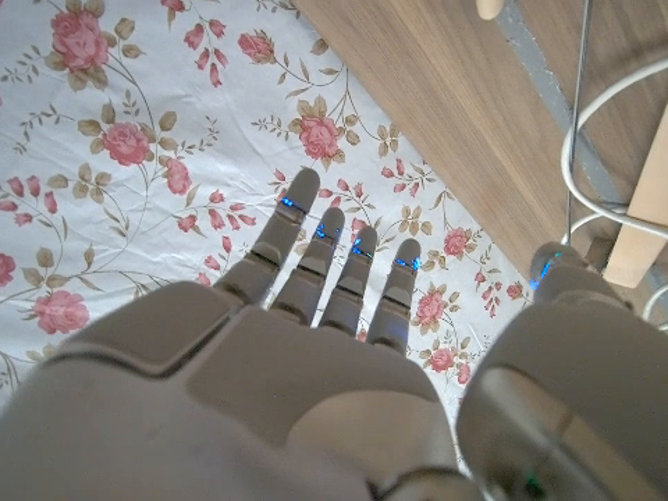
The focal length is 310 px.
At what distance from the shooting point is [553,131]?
24.2 centimetres

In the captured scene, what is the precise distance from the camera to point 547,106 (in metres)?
0.228

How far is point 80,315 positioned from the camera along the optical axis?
1.456ft

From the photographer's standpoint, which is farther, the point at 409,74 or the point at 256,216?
the point at 256,216

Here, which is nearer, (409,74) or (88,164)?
(409,74)

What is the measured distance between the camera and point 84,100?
0.392 m

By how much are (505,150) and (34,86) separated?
0.531m

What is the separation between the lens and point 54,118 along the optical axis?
39.1 centimetres

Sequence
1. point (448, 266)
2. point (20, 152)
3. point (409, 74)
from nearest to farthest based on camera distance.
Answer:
point (409, 74)
point (20, 152)
point (448, 266)

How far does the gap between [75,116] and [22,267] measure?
0.636ft

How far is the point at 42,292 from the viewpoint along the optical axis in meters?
0.429

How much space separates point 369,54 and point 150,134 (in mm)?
288

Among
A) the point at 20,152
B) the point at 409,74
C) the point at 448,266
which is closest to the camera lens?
the point at 409,74

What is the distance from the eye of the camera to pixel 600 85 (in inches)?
7.28

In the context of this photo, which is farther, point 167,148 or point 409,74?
point 167,148

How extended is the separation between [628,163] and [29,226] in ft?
2.057

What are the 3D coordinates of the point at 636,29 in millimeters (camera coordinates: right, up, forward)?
(151, 101, 150)

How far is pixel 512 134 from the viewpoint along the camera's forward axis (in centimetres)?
28.1

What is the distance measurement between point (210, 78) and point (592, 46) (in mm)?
398

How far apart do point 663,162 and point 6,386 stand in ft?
2.429

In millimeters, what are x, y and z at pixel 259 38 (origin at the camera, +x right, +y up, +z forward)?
(-94, 251, 411)

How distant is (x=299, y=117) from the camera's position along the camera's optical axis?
0.442 meters

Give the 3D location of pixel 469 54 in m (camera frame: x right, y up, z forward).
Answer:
(0.109, 0.144, 0.246)
